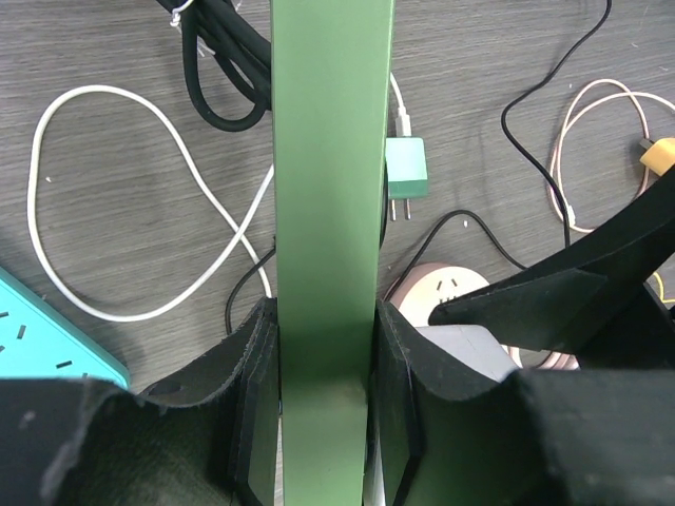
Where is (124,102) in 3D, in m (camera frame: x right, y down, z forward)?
(-0.136, -0.097, 0.260)

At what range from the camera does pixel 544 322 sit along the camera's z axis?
18.7 centimetres

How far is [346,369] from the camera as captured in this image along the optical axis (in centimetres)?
12.4

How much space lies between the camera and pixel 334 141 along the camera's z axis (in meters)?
0.102

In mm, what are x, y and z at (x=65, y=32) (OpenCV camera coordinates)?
(-165, -135, 247)

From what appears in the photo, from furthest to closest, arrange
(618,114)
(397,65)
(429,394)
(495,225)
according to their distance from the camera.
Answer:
(618,114) → (495,225) → (397,65) → (429,394)

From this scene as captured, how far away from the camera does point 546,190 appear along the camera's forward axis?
1.261ft

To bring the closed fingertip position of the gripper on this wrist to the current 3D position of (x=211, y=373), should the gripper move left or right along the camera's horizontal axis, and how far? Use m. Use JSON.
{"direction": "left", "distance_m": 0.021}

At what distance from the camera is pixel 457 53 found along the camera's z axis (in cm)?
34.1

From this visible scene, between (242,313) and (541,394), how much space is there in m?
0.276

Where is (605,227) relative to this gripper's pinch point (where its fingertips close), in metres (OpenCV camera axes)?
(0.115, -0.030, 0.023)

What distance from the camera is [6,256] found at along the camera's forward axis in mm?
245

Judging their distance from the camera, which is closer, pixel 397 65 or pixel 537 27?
pixel 397 65

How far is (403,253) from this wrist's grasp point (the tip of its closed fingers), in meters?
0.197

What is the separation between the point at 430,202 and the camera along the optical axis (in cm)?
34.3

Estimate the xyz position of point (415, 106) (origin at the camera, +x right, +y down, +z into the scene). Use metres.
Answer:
(0.061, -0.119, 0.331)

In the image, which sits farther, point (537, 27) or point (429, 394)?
point (537, 27)

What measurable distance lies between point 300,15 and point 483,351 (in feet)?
0.432

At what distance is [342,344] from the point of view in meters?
0.121

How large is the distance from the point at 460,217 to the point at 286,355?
0.269 m

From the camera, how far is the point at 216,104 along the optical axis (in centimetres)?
28.0

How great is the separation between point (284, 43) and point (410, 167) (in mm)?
221

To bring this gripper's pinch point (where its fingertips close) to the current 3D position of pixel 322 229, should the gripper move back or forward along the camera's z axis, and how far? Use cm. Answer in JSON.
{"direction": "back", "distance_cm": 4.0}

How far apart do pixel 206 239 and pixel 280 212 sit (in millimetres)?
193

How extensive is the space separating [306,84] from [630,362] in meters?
0.174

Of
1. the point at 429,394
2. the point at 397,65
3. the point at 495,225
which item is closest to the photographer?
the point at 429,394

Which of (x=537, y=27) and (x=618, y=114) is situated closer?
(x=537, y=27)
